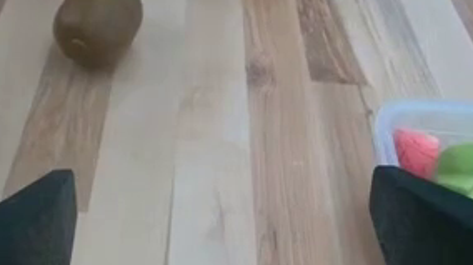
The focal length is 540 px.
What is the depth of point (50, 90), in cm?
34.1
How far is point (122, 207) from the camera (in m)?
0.283
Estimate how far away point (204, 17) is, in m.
0.406
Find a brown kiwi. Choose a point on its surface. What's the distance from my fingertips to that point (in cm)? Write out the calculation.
Where the fingertips would meet: pixel (226, 187), depth ≈ 10.9 cm
Brown kiwi: pixel (99, 14), depth ≈ 33.4 cm
Forward = object depth - fingertip depth = 33.4 - 10.9 = 22.5 cm
Right of the fingertips ≈ -5.7 cm
Down from the fingertips ≈ -6.9 cm
Straight-line distance = sqrt(forward^2 + right^2 + down^2) = sqrt(22.5^2 + (-5.7)^2 + (-6.9)^2) = 24.2 cm
